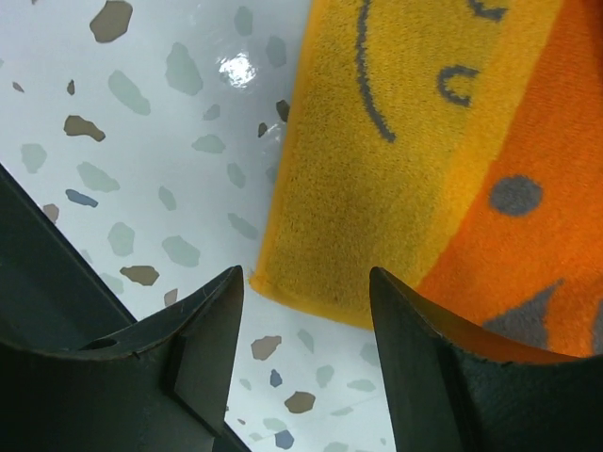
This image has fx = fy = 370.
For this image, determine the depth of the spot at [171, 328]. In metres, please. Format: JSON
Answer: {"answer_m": 0.08}
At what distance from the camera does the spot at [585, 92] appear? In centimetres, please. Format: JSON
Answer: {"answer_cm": 13}
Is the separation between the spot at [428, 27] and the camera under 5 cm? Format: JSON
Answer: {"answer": false}
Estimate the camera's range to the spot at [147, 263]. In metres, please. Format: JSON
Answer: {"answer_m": 0.19}
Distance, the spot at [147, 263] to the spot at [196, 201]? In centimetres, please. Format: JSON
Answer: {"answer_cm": 4}
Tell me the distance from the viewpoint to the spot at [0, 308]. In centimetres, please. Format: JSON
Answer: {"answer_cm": 21}
